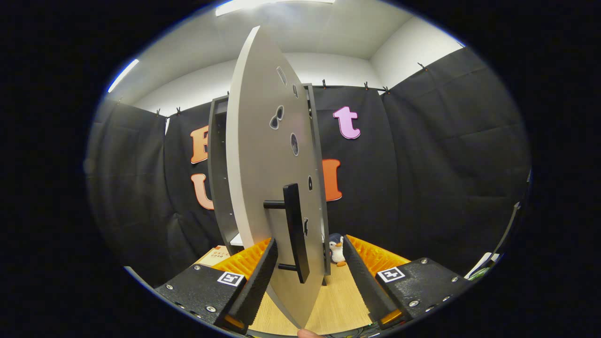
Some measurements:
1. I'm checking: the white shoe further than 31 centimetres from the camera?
There isn't a white shoe in this view.
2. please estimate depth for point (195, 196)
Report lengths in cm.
~89.8 centimetres
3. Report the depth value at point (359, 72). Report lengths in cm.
~107.2 centimetres
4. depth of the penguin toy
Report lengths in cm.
~65.1 centimetres
